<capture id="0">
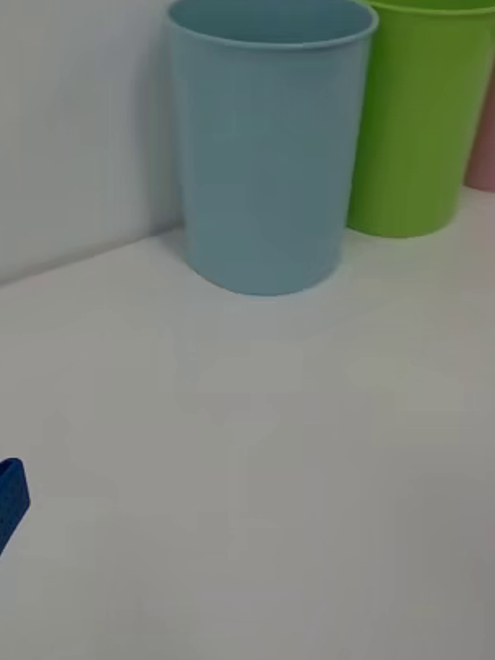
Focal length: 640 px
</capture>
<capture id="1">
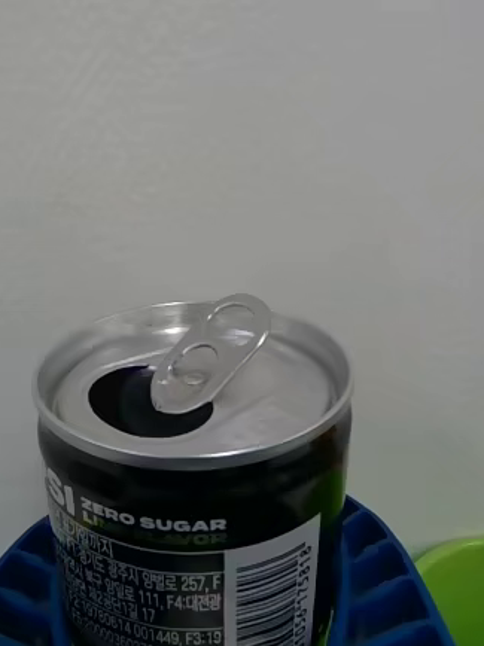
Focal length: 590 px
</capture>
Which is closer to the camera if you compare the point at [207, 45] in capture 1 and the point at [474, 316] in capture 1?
The closer one is the point at [207, 45] in capture 1.
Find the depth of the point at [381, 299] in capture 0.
Around 57.0 cm.
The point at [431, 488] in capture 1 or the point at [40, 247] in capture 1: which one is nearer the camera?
the point at [40, 247] in capture 1
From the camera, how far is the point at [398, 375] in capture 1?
Looks like 20.6 cm.
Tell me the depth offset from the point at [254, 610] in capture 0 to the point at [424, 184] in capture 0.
Around 25.0 cm, I think.
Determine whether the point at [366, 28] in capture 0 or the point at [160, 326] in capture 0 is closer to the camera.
The point at [366, 28] in capture 0 sits closer.
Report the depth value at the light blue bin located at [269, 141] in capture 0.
About 47.0 cm from the camera.
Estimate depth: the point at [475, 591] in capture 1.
Its depth is about 25.2 cm.
